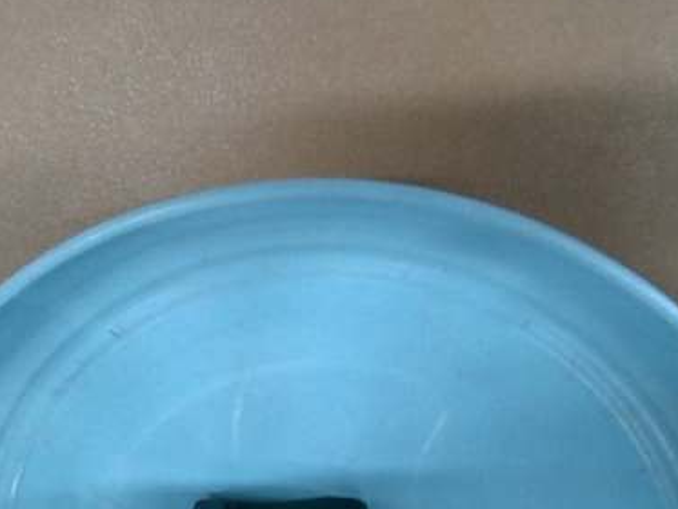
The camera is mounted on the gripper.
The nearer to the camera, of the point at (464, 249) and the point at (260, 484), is the point at (464, 249).
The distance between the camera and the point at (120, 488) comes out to 6 in.
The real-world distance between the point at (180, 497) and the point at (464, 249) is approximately 3 in.
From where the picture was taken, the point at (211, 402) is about 6 in away.
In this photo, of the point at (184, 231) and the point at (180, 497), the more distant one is the point at (180, 497).
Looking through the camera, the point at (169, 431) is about 6 in away.
